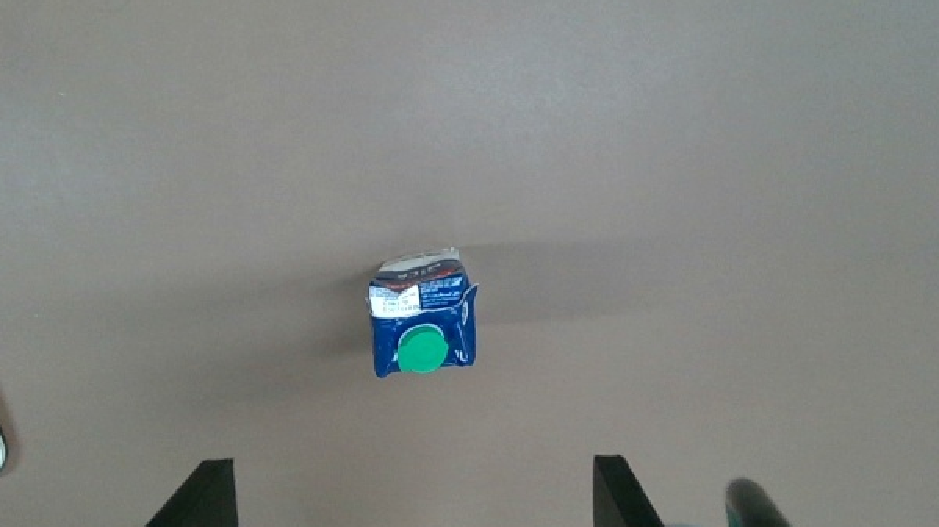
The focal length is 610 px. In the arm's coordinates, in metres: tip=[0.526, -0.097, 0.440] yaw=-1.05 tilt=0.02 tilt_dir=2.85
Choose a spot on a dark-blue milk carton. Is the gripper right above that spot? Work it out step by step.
Dark-blue milk carton: at (421, 294)
Spot straight below the gripper: (440, 289)
Offset right in the image ≈ -0.012 m
Offset up in the image ≈ -0.003 m
Image right, in the arm's axes = (cos(yaw), sin(yaw)) = (cos(-1.05), sin(-1.05)) = (0.498, -0.867)
Image up, in the arm's axes = (-sin(yaw), cos(yaw)) = (0.867, 0.498)
Move = offset right × image right + offset up × image up = -0.012 × (0.498, -0.867) + (-0.003) × (0.867, 0.498) = (-0.009, 0.009) m
Target = tip + move = (0.526, -0.097) + (-0.009, 0.009) = (0.517, -0.088) m
Distance to move = √((-0.009)² + 0.009²) = 0.013 m
Lined up (within 0.02 m)? 0.013 < 0.02, so yes
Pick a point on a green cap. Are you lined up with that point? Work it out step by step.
Green cap: at (421, 354)
Spot straight below the gripper: (440, 289)
Offset right in the image ≈ -0.013 m
Offset up in the image ≈ -0.043 m
Image right, in the arm's axes = (cos(yaw), sin(yaw)) = (cos(-1.05), sin(-1.05)) = (0.498, -0.867)
Image up, in the arm's axes = (-sin(yaw), cos(yaw)) = (0.867, 0.498)
Move = offset right × image right + offset up × image up = -0.013 × (0.498, -0.867) + (-0.043) × (0.867, 0.498) = (-0.044, -0.010) m
Target = tip + move = (0.526, -0.097) + (-0.044, -0.010) = (0.482, -0.107) m
Distance to move = √((-0.044)² + (-0.010)²) = 0.045 m
Lined up (within 0.02 m)? 0.045 ≥ 0.02, so no
